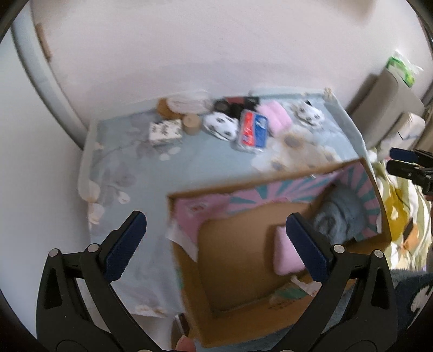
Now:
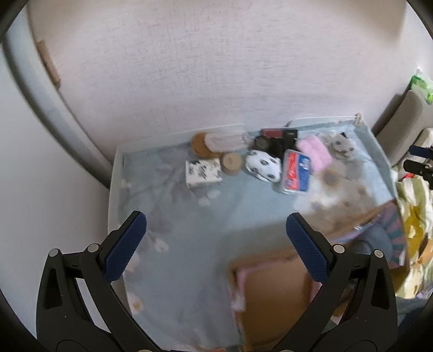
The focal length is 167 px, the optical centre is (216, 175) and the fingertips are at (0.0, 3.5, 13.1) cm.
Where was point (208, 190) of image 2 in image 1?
[169, 147]
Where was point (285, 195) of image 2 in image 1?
[243, 153]
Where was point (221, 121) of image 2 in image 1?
[184, 88]
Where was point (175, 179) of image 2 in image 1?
[141, 139]
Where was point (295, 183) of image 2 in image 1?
[251, 140]
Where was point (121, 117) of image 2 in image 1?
[98, 86]
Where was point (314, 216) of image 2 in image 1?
[275, 174]
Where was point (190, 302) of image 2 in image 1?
[147, 255]
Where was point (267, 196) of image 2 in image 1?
[225, 153]
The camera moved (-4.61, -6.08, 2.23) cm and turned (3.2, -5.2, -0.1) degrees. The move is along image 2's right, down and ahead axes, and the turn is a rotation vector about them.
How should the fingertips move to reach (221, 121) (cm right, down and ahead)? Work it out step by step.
In image 1: (184, 88)
Lens distortion: too large to triangulate
Depth: about 28.5 cm
Right of the camera: about 0.8 cm
Down from the camera: about -9.6 cm
Offset = (right, down, depth) - fingertips = (0.8, -9.6, 28.5) - (0.0, 3.5, 13.1) = (0.8, -13.1, 15.4) cm
Is that point where the fingertips would close? no
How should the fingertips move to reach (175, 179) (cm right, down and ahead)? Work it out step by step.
In image 1: (141, 139)
Lens distortion: too large to triangulate
Depth: about 29.1 cm
Right of the camera: about -7.3 cm
Down from the camera: about 0.7 cm
Offset = (right, down, depth) - fingertips = (-7.3, 0.7, 29.1) - (0.0, 3.5, 13.1) = (-7.3, -2.8, 16.0) cm
Is that point where the fingertips would close? no
